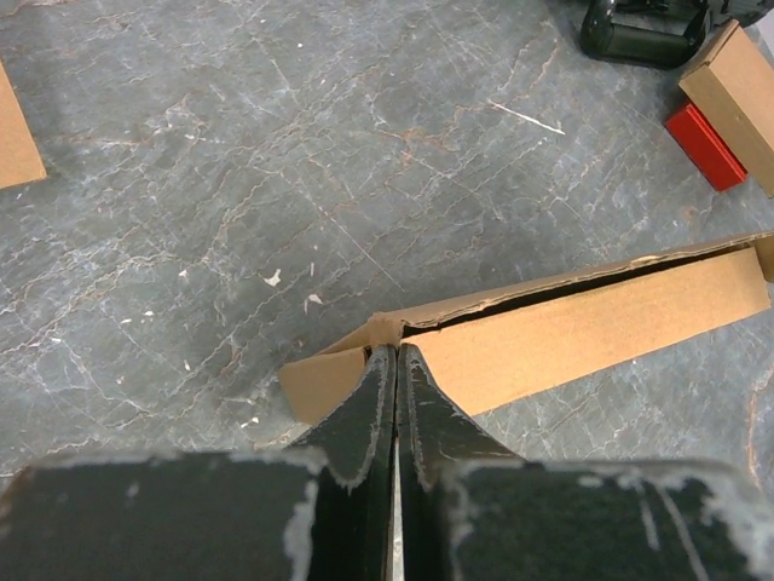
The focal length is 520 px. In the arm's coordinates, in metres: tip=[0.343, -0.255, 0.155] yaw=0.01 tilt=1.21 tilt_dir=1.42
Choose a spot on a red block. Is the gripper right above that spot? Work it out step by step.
Red block: at (697, 138)
Going straight down, the gripper lands at: (308, 397)
Gap right in the picture ≈ 0.324 m
Gap up in the picture ≈ 0.227 m
Picture right, in the arm's axes = (cos(yaw), sin(yaw)) = (cos(0.01), sin(0.01)) = (1.000, 0.010)
Picture up, in the arm's axes = (-sin(yaw), cos(yaw)) = (-0.010, 1.000)
Move = gap right · picture right + gap up · picture up = 0.324 · (1.000, 0.010) + 0.227 · (-0.010, 1.000) = (0.322, 0.230) m
Target = tip + move = (0.343, -0.255) + (0.322, 0.230) = (0.665, -0.025) m
Length of the move = √(0.322² + 0.230²) = 0.396 m
Lined up (within 0.02 m)? 0.396 ≥ 0.02, so no
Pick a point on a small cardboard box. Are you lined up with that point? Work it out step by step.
Small cardboard box: at (733, 85)
Going straight down, the gripper lands at: (308, 397)
Gap right in the picture ≈ 0.327 m
Gap up in the picture ≈ 0.254 m
Picture right, in the arm's axes = (cos(yaw), sin(yaw)) = (cos(0.01), sin(0.01)) = (1.000, 0.010)
Picture up, in the arm's axes = (-sin(yaw), cos(yaw)) = (-0.010, 1.000)
Move = gap right · picture right + gap up · picture up = 0.327 · (1.000, 0.010) + 0.254 · (-0.010, 1.000) = (0.324, 0.257) m
Target = tip + move = (0.343, -0.255) + (0.324, 0.257) = (0.667, 0.002) m
Length of the move = √(0.324² + 0.257²) = 0.414 m
Lined up (within 0.02 m)? 0.414 ≥ 0.02, so no
